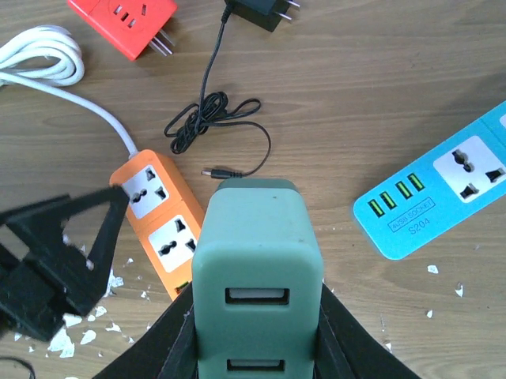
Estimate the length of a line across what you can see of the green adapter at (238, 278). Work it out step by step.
Physical size ≈ 2.5 cm
Opposite edges: (193, 278), (322, 278)
Size in the image = 322 - 193 = 129 px
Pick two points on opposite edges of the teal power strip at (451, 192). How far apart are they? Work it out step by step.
Physical size ≈ 4.8 cm
Opposite edges: (425, 153), (467, 216)
Size in the image = sqrt((467 - 425)^2 + (216 - 153)^2) = 76 px
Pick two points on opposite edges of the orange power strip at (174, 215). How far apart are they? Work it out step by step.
Physical size ≈ 5.4 cm
Opposite edges: (138, 236), (197, 203)
Size in the image = sqrt((197 - 138)^2 + (236 - 203)^2) = 68 px
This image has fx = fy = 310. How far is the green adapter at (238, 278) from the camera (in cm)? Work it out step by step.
Distance from the camera = focal length * physical size / size in the image = 310 * 2.5 / 129 = 6.0 cm
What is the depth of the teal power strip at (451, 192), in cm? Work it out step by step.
Distance from the camera = focal length * physical size / size in the image = 310 * 4.8 / 76 = 19.6 cm
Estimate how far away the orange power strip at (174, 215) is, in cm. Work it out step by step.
Distance from the camera = focal length * physical size / size in the image = 310 * 5.4 / 68 = 24.6 cm
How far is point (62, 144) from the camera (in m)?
0.31
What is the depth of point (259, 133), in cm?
26.7
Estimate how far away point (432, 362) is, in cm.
21.9
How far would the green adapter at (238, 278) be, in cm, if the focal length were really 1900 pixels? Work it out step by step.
Distance from the camera = focal length * physical size / size in the image = 1900 * 2.5 / 129 = 36.8 cm
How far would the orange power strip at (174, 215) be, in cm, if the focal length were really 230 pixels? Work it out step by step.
Distance from the camera = focal length * physical size / size in the image = 230 * 5.4 / 68 = 18.3 cm
